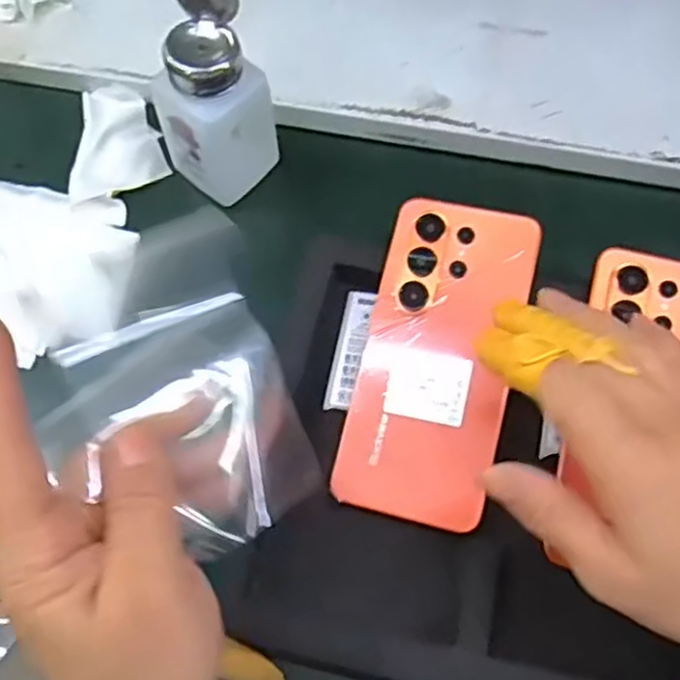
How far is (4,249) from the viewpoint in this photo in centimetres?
43.3

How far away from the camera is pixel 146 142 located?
465 mm

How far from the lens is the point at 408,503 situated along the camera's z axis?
1.184 feet

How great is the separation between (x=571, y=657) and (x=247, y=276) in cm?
27.3

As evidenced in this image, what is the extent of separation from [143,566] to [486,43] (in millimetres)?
408

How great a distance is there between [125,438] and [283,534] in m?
0.13

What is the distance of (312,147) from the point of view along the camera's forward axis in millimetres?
458

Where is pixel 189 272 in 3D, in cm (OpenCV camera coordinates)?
(-9.3, -4.1, 44.1)

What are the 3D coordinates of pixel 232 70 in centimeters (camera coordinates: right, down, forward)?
(-5.7, -14.4, 38.2)

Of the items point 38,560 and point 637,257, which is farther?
point 637,257

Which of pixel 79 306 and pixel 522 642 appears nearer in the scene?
pixel 522 642

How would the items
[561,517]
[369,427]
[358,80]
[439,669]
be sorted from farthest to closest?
[358,80] > [369,427] > [439,669] > [561,517]

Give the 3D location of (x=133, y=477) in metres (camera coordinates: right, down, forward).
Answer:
(-0.072, 0.048, 0.249)

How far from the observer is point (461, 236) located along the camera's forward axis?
15.44 inches

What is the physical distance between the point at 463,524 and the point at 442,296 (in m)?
0.12

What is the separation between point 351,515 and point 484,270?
147mm

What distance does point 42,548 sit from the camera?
0.22 meters

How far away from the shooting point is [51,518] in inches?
8.90

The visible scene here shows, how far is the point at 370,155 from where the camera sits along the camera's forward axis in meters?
0.46

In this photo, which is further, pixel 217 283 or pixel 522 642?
pixel 217 283

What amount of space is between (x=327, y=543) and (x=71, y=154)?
0.30 m

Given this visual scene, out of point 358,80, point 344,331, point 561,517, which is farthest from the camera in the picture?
point 358,80

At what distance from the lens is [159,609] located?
8.64 inches
